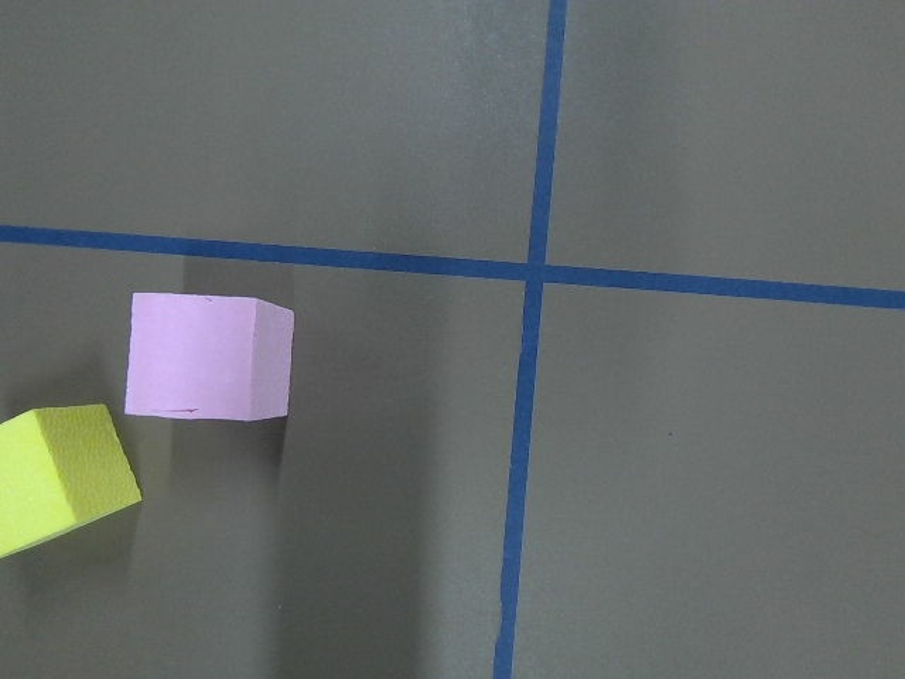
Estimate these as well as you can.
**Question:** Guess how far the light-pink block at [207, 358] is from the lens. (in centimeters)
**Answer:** About 31.6 cm

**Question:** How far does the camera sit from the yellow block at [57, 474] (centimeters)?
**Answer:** About 32.0 cm

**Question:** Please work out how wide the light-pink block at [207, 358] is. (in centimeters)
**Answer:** About 8.2 cm

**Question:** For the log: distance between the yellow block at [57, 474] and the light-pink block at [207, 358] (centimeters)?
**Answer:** About 9.5 cm

